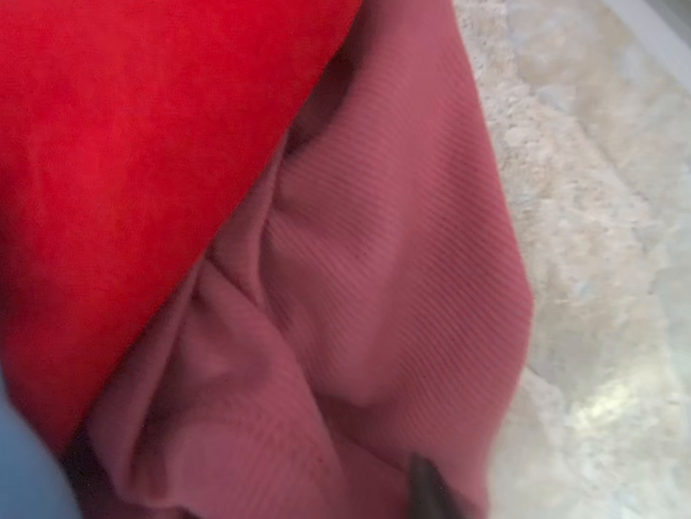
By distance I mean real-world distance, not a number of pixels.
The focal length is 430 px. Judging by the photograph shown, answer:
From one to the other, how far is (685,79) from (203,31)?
4.61 inches

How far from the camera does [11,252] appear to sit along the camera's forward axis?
0.07 meters

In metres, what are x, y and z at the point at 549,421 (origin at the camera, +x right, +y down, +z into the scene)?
(0.054, 0.040, 0.117)

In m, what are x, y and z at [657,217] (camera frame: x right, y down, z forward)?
(0.079, -0.010, 0.109)

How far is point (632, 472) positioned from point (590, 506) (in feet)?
0.04

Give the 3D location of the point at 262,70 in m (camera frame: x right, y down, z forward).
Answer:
(-0.015, -0.033, 0.078)

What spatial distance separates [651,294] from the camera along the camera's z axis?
4.32 inches

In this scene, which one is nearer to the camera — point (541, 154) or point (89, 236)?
point (89, 236)

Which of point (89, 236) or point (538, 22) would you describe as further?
point (538, 22)

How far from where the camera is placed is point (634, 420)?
111 millimetres

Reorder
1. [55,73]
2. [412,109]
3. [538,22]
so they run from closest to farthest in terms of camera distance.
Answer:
[55,73]
[412,109]
[538,22]

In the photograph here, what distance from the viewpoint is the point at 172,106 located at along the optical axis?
0.237 feet

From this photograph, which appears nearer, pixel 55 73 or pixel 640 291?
pixel 55 73

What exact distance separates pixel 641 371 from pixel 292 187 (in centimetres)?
9.7

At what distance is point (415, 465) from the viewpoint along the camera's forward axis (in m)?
0.09

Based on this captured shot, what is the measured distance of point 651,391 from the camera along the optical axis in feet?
0.36

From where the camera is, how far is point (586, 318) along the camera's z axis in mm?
114

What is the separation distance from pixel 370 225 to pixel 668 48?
9.2 centimetres

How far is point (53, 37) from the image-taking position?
0.222 ft

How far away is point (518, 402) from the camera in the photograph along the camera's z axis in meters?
0.12

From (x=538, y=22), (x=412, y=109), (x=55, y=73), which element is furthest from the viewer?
(x=538, y=22)

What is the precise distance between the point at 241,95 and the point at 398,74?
1.42 inches

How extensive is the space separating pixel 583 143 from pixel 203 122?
96mm
